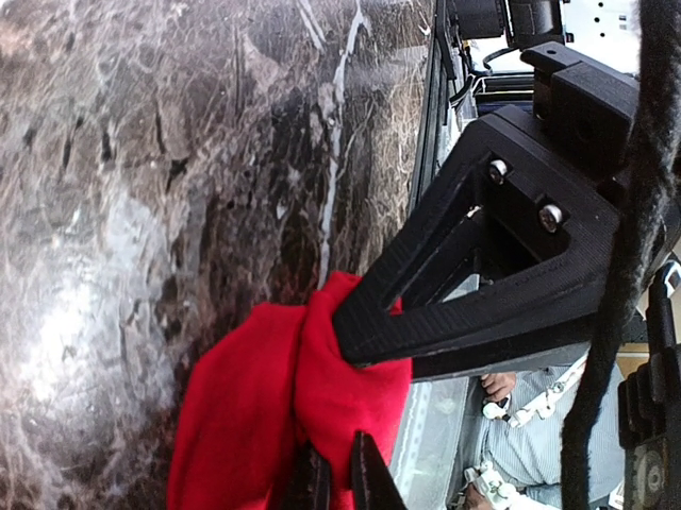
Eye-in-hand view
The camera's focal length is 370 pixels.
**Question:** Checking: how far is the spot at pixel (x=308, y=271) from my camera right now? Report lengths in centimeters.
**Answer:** Estimated at 10.3 centimeters.

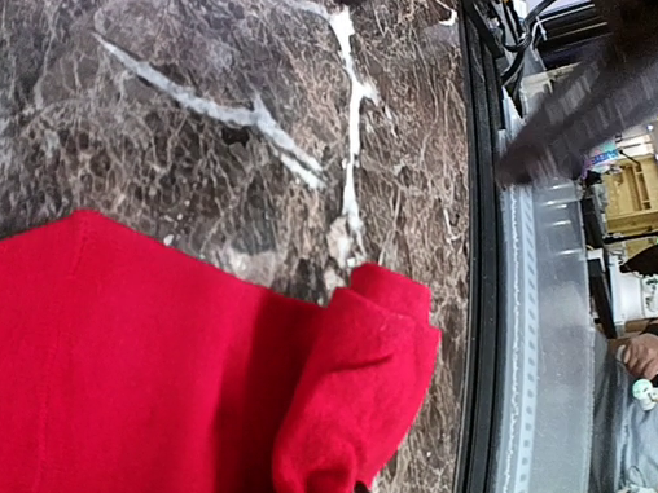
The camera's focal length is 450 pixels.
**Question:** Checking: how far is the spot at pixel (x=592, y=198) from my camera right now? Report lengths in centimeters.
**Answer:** Estimated at 71.7 centimeters.

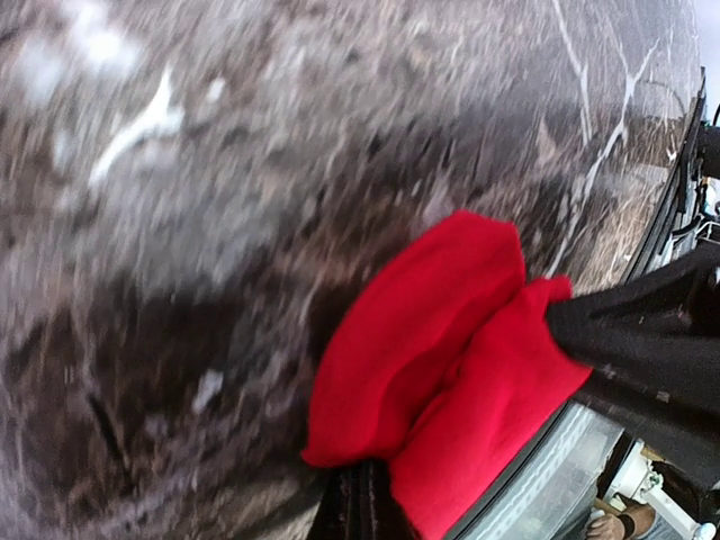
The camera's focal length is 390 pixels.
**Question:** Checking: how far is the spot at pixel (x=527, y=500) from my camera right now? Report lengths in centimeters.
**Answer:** Estimated at 21.8 centimeters.

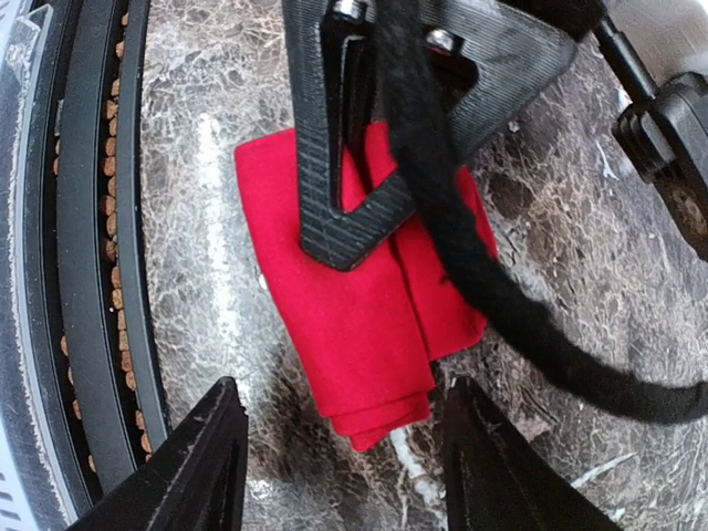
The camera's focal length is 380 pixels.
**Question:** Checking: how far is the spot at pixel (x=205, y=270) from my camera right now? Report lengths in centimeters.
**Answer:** Estimated at 11.9 centimeters.

